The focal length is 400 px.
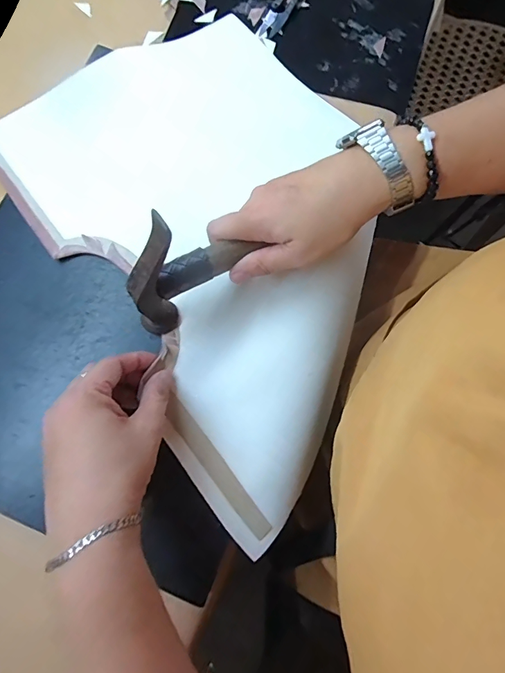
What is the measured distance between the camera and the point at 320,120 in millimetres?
363

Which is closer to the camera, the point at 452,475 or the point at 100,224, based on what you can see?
the point at 452,475

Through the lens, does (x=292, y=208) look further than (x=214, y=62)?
No

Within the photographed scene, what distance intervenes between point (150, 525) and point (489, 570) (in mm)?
258

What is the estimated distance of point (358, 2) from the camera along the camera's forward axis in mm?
392

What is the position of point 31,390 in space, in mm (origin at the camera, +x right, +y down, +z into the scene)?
(-178, 41, 344)

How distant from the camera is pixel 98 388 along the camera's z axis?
27.7cm

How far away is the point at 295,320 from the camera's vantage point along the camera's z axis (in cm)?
34.3

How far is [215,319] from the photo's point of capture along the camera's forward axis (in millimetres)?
342

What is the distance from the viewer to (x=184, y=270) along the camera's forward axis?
0.289 metres

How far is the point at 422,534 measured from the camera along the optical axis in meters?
0.178

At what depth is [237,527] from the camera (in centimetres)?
31.9

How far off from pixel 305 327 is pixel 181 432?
5.20 inches

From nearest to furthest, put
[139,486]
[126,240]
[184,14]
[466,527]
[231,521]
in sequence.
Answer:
[466,527]
[139,486]
[231,521]
[126,240]
[184,14]

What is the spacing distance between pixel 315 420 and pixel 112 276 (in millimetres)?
214

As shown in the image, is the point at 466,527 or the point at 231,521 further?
the point at 231,521

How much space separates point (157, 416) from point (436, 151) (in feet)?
0.860

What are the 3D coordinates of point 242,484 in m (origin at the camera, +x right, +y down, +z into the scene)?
(-0.007, 0.111, 0.323)

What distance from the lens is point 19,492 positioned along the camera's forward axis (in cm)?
32.9

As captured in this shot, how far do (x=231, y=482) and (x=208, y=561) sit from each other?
0.067m

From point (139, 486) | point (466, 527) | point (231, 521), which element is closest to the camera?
point (466, 527)

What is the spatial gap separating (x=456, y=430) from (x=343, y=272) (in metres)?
0.193

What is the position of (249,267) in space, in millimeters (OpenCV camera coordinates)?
(-2, -53, 298)
